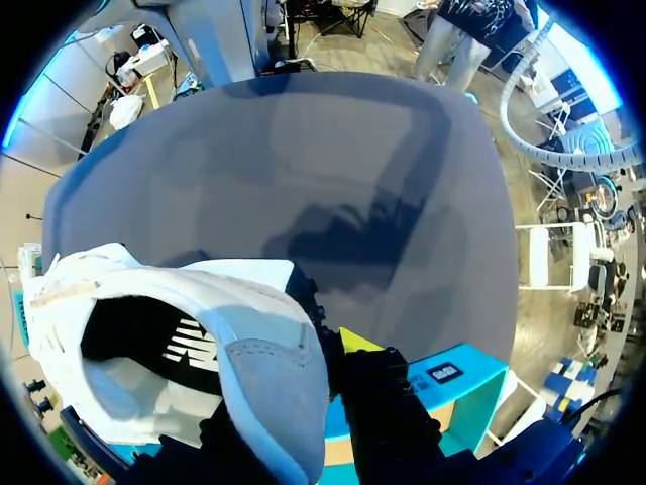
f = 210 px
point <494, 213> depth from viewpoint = 38.5 centimeters
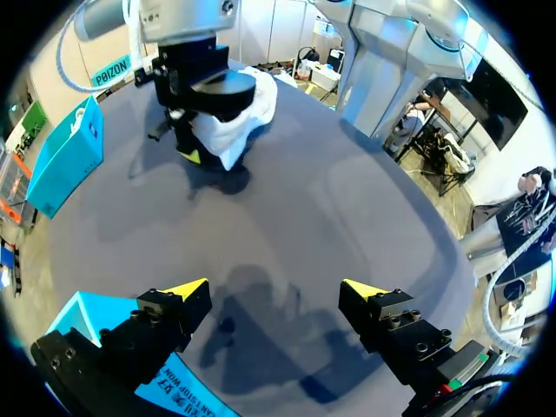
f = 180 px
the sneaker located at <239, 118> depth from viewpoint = 26.1 centimeters
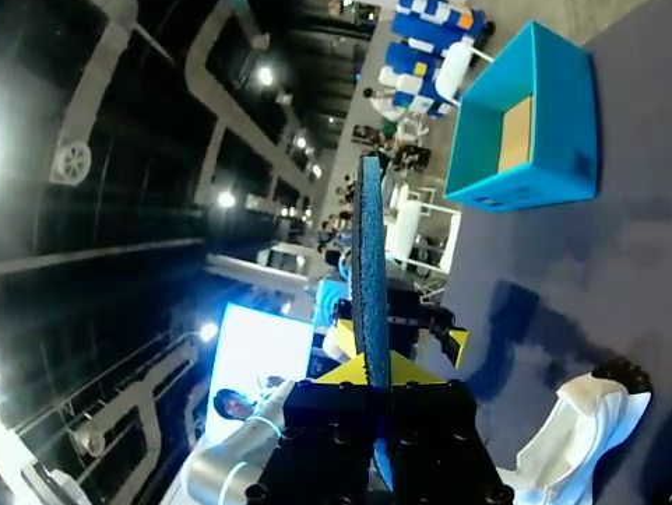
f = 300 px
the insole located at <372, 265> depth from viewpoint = 9.4 centimeters
